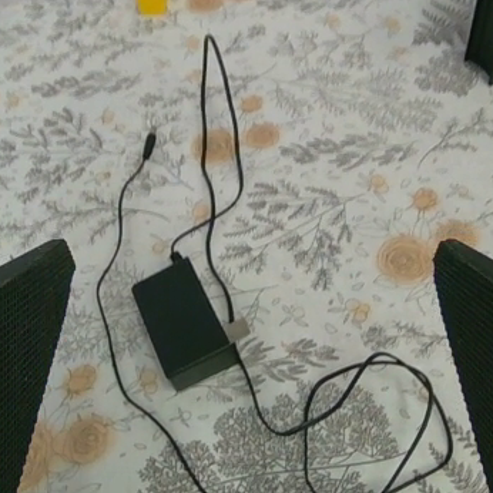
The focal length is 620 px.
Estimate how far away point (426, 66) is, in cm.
55.0
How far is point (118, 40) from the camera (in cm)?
61.3
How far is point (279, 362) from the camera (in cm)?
39.3
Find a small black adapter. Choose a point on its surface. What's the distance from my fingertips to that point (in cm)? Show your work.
Where the fingertips would meet: at (254, 246), depth: about 14.9 cm
Small black adapter: at (195, 351), depth: about 37.0 cm
Ahead = object depth - fingertip depth = 37.0 - 14.9 = 22.1 cm
Right of the fingertips: about -3.9 cm
Down from the fingertips: about 9.1 cm
Straight-line distance = sqrt(ahead^2 + right^2 + down^2) = sqrt(22.1^2 + (-3.9)^2 + 9.1^2) = 24.2 cm
